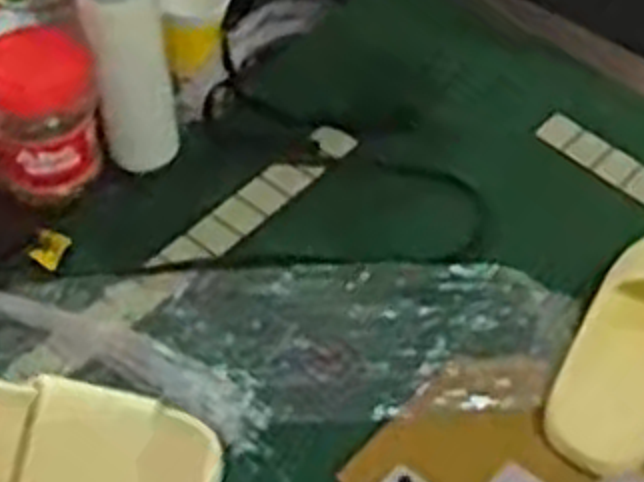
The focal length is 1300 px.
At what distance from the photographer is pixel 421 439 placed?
0.932 meters

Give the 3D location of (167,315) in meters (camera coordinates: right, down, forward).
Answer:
(-0.118, 0.056, 0.992)

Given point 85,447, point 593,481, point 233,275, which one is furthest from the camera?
point 233,275

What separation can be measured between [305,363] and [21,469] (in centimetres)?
24.9

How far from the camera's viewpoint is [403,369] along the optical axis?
0.961 metres

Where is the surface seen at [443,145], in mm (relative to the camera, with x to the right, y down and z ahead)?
(104, -82, 1115)

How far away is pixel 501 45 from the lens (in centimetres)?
119.7

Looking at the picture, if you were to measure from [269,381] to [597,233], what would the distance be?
11.93 inches

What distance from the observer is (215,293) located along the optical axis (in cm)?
101.0

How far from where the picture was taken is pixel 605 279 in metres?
1.014

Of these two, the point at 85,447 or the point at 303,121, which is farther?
the point at 303,121

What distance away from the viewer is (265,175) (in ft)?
3.574

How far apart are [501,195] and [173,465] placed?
41.4cm

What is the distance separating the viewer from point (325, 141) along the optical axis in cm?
111.0

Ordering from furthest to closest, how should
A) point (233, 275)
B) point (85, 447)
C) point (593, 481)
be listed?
1. point (233, 275)
2. point (593, 481)
3. point (85, 447)

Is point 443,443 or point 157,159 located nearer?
point 443,443

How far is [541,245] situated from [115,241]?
13.46 inches

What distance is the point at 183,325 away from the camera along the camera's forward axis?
98.5 cm

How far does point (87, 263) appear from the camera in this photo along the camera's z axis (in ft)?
3.338

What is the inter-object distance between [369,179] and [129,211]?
20.2cm

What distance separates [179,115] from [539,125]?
1.026 ft

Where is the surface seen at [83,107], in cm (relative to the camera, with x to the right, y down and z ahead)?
(-18.6, -10.4, 100.2)
